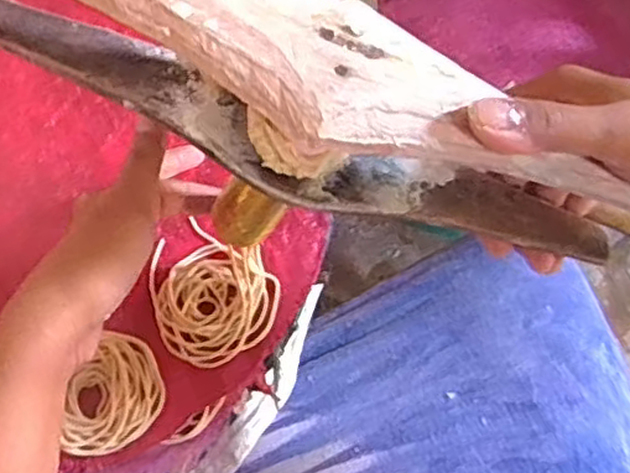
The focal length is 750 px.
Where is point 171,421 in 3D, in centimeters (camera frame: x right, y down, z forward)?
(-8.2, 10.5, 42.9)

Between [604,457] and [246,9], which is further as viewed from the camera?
[604,457]

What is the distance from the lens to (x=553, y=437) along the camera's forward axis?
48.9 cm

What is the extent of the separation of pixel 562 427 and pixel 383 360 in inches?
4.71

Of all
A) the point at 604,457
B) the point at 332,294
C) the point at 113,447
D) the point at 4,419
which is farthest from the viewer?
the point at 332,294

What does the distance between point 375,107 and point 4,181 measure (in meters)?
0.305

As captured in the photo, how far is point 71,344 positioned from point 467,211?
0.193m

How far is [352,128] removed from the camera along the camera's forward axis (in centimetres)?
28.2

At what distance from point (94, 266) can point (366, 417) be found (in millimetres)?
235

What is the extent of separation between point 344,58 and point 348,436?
0.946ft

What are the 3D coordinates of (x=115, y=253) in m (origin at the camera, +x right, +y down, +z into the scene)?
(-0.091, 0.008, 0.340)

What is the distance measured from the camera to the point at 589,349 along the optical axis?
1.701ft

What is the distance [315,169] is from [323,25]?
66 mm

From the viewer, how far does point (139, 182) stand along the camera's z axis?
0.353 metres

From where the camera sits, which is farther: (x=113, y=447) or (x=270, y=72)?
(x=113, y=447)

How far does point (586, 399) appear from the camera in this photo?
50.0 cm

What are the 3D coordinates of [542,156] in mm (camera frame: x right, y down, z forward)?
(91, -32, 303)

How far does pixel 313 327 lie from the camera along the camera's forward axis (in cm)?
55.2

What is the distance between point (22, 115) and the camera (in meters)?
0.506

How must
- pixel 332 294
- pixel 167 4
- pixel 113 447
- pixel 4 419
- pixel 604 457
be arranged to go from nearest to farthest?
pixel 167 4
pixel 4 419
pixel 113 447
pixel 604 457
pixel 332 294

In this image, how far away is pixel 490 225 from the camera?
0.363 m

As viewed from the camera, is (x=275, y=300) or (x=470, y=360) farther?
(x=470, y=360)

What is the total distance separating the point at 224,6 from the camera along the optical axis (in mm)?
273
